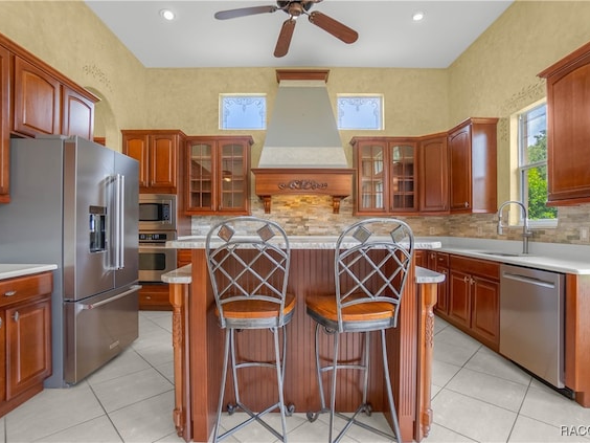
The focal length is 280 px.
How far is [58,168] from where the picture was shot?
206cm

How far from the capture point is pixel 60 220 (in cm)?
206

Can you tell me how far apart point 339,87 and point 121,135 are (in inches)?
129

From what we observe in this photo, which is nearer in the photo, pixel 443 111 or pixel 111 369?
pixel 111 369

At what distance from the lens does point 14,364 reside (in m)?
1.81

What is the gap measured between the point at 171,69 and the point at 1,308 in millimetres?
4049

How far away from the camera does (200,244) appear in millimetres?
1457

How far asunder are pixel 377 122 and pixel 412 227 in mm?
1804

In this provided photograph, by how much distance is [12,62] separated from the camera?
6.58 feet

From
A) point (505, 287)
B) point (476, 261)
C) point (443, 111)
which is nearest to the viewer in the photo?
point (505, 287)

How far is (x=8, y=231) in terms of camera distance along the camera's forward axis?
205 centimetres

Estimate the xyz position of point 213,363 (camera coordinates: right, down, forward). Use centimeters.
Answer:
(-47, 83, 167)

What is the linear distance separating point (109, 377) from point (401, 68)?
529 centimetres

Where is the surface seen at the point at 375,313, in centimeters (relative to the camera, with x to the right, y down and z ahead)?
(40, 46, 139)

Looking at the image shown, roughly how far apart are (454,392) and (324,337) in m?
1.09

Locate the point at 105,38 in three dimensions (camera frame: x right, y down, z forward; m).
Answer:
(-2.38, -2.30, 3.63)

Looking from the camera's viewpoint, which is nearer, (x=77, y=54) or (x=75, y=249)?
(x=75, y=249)

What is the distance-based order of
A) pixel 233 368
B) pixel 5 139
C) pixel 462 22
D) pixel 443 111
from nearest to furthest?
pixel 233 368, pixel 5 139, pixel 462 22, pixel 443 111

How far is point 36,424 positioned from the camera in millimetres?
1737

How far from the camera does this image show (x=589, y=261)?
2.20m

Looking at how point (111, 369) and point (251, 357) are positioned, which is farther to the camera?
point (111, 369)

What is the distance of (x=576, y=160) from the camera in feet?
6.79

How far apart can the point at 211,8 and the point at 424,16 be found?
250 cm
